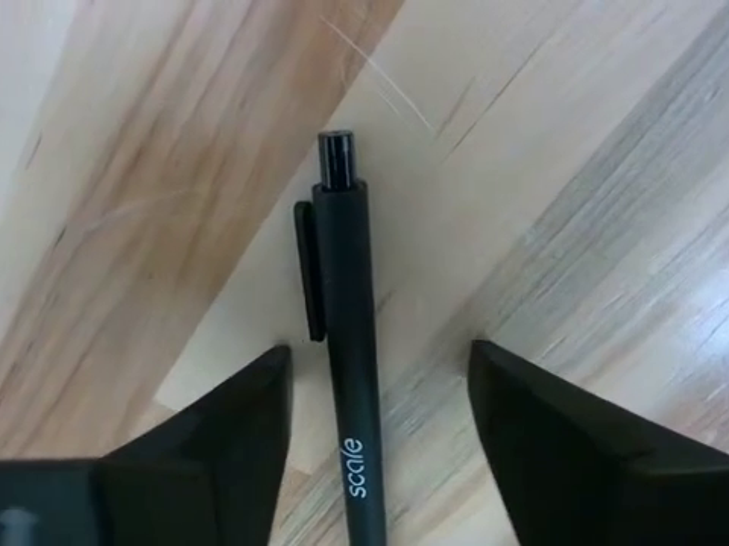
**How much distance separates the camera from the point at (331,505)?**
5.0 in.

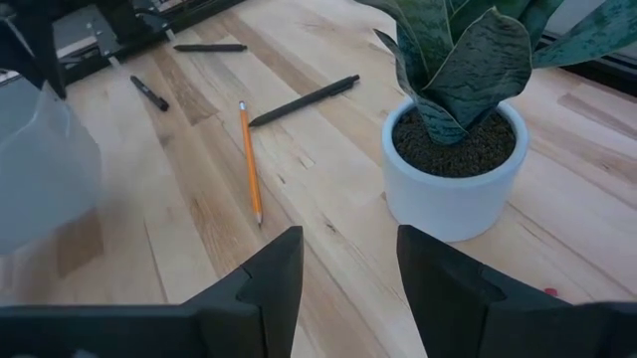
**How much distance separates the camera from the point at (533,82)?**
13.5 in.

